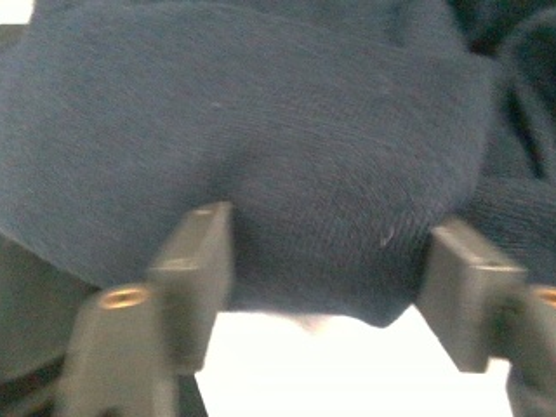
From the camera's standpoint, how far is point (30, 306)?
0.663ft

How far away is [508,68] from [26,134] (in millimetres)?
178

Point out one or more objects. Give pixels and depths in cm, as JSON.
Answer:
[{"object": "hem", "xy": [261, 131], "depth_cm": 10.8}]

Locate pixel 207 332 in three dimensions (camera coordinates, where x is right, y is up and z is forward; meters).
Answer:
(-0.014, -0.025, 0.077)

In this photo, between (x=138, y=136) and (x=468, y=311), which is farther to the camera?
(x=138, y=136)

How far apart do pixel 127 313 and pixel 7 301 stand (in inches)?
7.47

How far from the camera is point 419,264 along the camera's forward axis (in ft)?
0.302

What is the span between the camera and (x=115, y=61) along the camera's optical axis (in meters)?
0.142

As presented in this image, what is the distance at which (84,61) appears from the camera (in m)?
0.145

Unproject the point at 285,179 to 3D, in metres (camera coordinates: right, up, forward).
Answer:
(0.002, 0.007, 0.098)

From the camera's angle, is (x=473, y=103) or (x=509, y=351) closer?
(x=509, y=351)

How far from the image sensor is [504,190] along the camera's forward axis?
97 millimetres

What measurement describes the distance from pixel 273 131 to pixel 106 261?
6.8cm

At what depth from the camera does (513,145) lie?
0.120 meters

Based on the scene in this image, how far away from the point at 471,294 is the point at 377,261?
0.026m

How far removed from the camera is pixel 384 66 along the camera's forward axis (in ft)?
0.364

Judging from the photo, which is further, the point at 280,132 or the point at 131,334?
the point at 280,132

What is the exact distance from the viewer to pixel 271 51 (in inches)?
4.98
